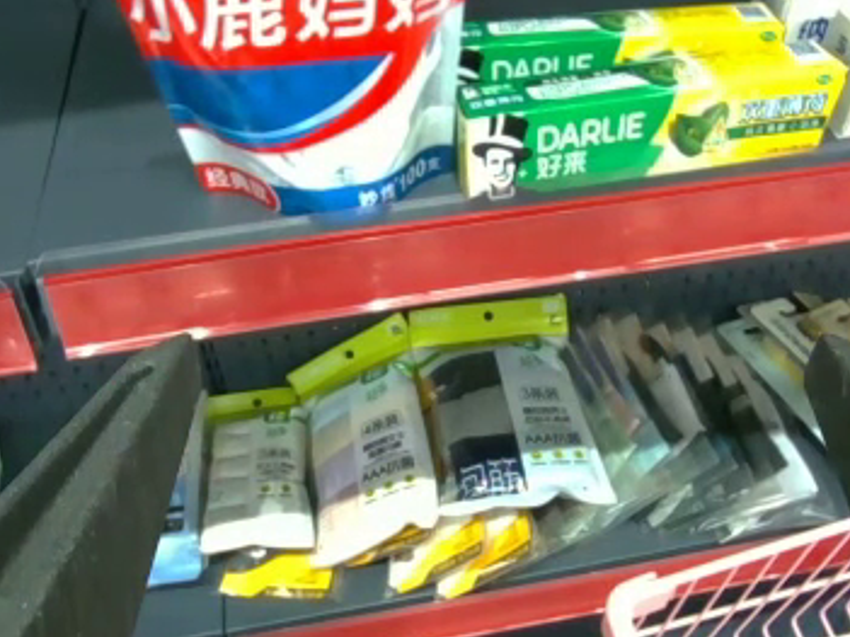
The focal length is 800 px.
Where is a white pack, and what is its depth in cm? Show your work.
Location: (255, 495)
Edges: (210, 473), (304, 467)
Size in the image = √((304 − 210)² + (473 − 467)²) = 94 px
Physical size ≈ 8.2 cm
Distance from the camera = focal length × physical size / size in the image = 800 × 8.2 / 94 = 69.8 cm
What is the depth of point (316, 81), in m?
0.32
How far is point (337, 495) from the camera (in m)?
0.67
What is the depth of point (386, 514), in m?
0.64
